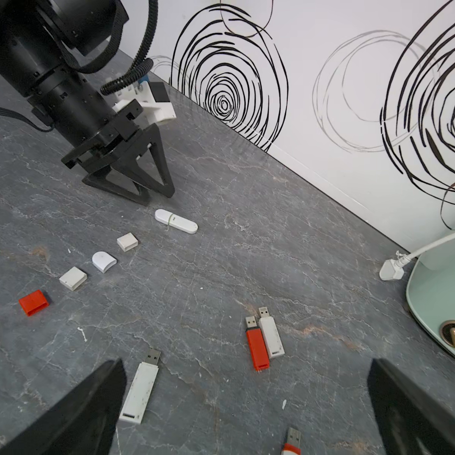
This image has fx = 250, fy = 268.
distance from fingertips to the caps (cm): 24.3
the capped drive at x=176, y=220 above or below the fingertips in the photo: above
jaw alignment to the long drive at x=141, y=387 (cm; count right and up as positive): -9.4, -12.8
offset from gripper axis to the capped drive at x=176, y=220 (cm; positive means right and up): -10.1, -6.2
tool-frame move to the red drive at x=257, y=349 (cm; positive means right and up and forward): 0.9, -14.8, 13.0
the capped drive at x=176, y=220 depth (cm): 35.0
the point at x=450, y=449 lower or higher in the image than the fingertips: lower
